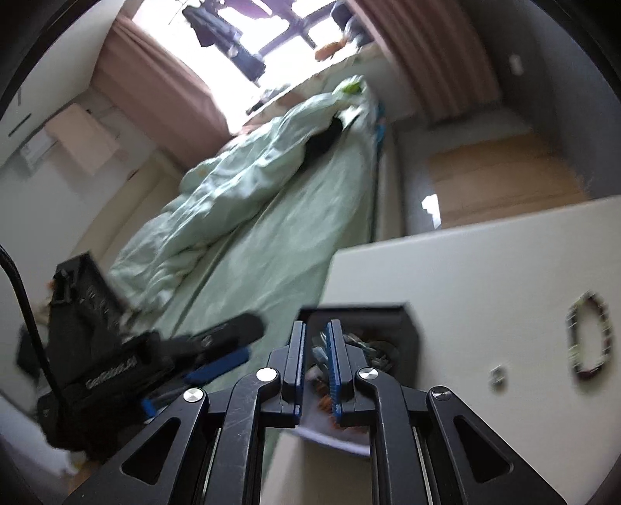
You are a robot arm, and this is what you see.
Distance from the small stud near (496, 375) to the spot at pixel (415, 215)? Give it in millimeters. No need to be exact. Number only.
840
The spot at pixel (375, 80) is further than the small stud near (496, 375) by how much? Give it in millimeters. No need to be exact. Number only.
961
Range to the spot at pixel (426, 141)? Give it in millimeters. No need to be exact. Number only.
1122
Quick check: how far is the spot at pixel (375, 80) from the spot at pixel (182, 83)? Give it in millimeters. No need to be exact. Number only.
1345
